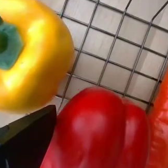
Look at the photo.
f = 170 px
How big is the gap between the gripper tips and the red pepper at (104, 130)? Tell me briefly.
Roughly 12 millimetres.
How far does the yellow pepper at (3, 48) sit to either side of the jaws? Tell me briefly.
Roughly 60 millimetres to the left.
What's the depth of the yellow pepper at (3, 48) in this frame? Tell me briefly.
Estimated at 88 millimetres.
